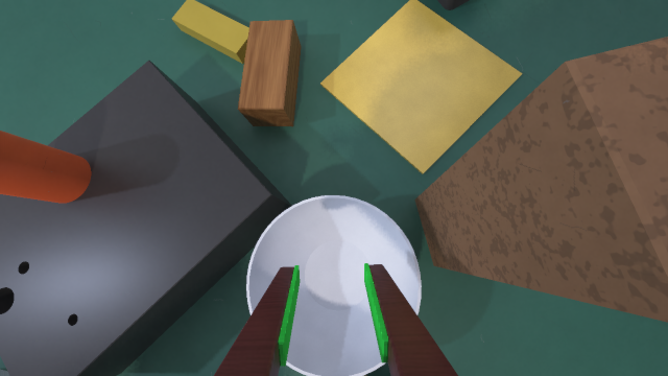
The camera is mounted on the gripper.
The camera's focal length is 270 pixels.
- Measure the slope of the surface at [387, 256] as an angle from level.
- 52 deg.
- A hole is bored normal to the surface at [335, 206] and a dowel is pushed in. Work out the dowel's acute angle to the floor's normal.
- 71 deg.
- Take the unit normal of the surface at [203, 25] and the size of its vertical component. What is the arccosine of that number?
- 0 deg.
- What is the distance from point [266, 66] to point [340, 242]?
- 0.132 meters.
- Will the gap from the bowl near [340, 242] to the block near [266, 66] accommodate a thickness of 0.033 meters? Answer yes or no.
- Yes.
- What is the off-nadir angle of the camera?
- 14 deg.
